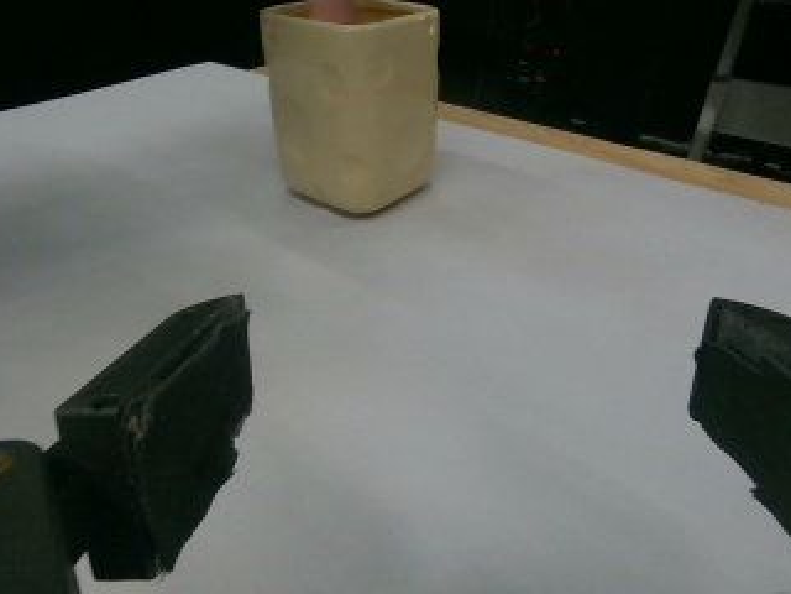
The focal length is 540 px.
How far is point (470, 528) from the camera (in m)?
0.173
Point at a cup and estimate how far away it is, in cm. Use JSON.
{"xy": [352, 105], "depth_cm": 28.8}
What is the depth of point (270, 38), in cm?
29.5
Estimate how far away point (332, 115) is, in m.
0.293
